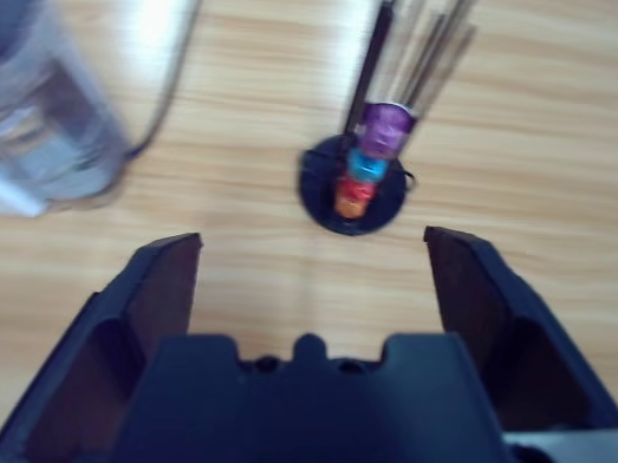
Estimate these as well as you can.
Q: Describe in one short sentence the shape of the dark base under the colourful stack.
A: The dark base is round.
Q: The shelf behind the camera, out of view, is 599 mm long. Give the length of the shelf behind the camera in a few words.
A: 599 mm
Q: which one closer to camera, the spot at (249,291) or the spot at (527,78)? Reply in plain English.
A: The spot at (249,291) is nearer.
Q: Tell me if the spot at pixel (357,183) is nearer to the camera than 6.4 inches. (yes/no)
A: no
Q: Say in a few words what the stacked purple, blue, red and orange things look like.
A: A stack of coffee capsules
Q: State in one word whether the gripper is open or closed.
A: Open
